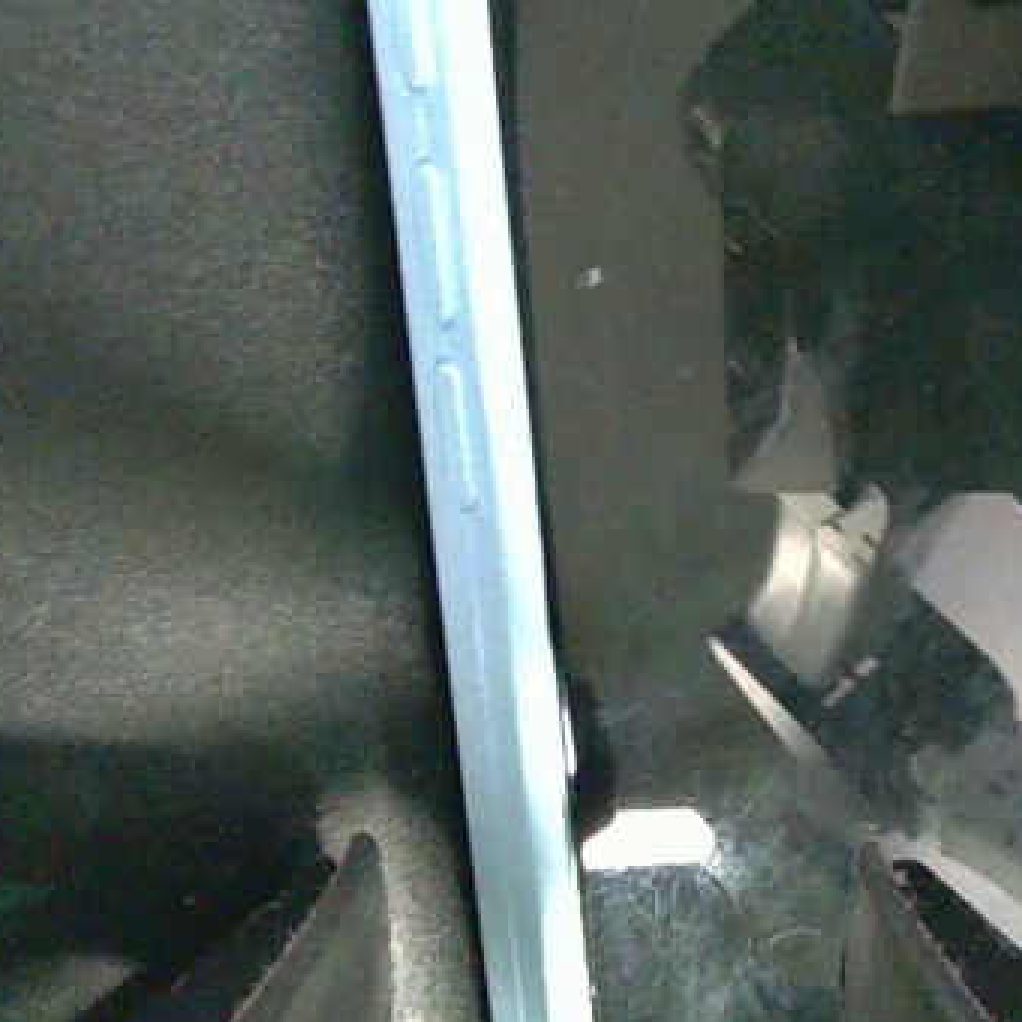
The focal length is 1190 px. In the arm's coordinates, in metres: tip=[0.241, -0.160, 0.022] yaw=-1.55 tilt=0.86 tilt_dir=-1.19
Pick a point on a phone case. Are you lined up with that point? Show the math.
Phone case: at (470, 476)
Where the gripper would land if it went straight down: (549, 889)
Gap right in the image ≈ -0.006 m
Gap up in the image ≈ 0.035 m
Image right, in the arm's axes = (cos(yaw), sin(yaw)) = (cos(-1.55), sin(-1.55)) = (0.021, -1.000)
Image up, in the arm's axes = (-sin(yaw), cos(yaw)) = (1.000, 0.021)
Move = gap right × image right + gap up × image up = -0.006 × (0.021, -1.000) + 0.035 × (1.000, 0.021) = (0.035, 0.007) m
Target = tip + move = (0.241, -0.160) + (0.035, 0.007) = (0.276, -0.153) m
Distance to move = √(0.035² + 0.007²) = 0.036 m
Lined up (within 0.02 m)? 0.036 ≥ 0.02, so no
